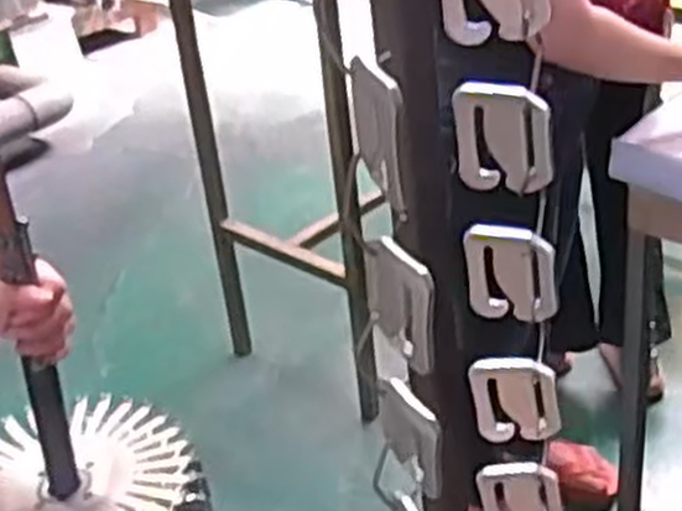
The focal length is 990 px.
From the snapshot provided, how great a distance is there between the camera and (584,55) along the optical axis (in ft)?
3.608

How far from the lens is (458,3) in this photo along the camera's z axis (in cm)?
31.6

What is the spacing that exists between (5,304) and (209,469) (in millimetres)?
1255

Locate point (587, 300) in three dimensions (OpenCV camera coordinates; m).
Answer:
(0.491, 0.088, 1.912)

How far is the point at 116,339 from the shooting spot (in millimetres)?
2334

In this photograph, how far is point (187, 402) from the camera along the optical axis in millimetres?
2200

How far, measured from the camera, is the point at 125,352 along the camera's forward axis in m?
2.320

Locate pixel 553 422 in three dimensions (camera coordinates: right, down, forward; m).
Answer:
(0.089, 0.069, 0.402)

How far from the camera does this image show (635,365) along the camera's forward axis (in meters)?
1.378

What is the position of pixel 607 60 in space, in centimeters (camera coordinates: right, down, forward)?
(30.9, -22.7, 110.4)

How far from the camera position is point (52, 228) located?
2648 mm

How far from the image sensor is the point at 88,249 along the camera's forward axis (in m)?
2.592

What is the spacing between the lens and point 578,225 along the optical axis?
184.5cm

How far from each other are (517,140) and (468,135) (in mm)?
18
